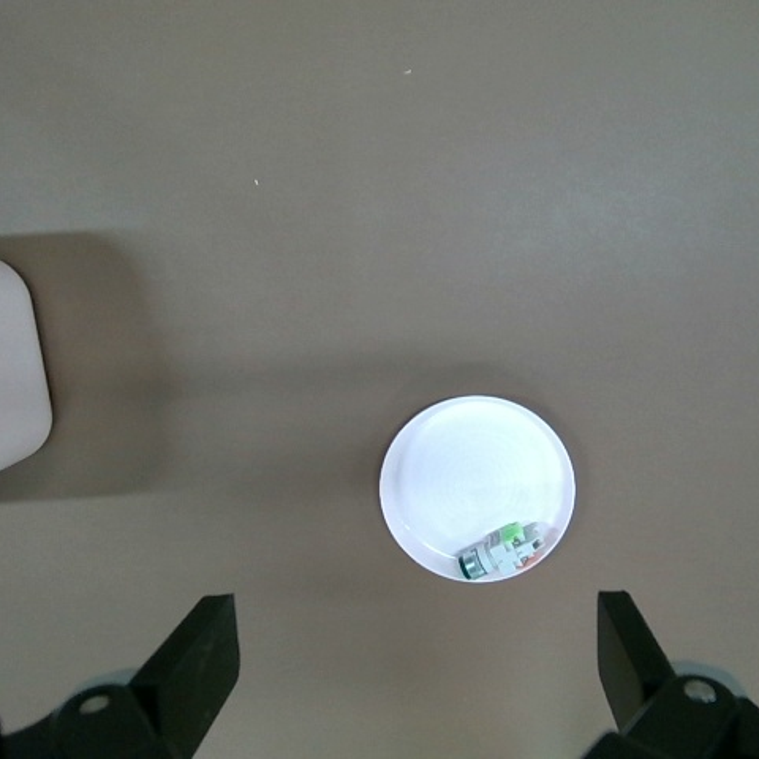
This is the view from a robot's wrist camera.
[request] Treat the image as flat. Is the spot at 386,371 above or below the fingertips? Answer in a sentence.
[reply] In the image, the spot at 386,371 is above the fingertips.
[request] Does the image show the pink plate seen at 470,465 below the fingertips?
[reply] No.
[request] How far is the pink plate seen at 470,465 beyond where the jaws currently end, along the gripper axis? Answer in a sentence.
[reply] Measured along the approach axis, the fingertips are short of the pink plate seen at 470,465 by 16.5 inches.
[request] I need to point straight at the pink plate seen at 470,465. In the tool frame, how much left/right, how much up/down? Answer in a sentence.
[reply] To center the pink plate seen at 470,465 on the tool axis, the gripper moves 1.1 inches to the right and 2.7 inches down.
